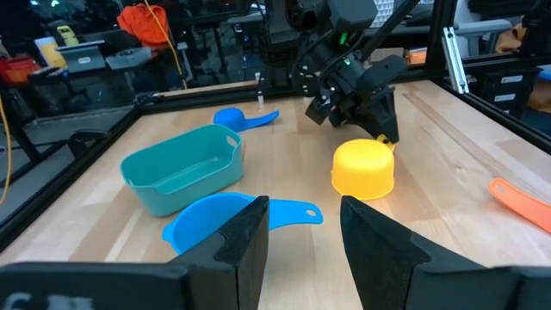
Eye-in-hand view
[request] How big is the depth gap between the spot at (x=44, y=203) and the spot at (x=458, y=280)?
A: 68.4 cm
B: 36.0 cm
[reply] B: 36.0 cm
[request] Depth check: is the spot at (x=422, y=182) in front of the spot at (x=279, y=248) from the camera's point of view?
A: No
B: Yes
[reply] A: No
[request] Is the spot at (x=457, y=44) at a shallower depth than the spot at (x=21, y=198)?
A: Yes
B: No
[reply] A: Yes
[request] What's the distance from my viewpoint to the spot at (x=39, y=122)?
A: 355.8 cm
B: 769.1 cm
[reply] A: 355.8 cm
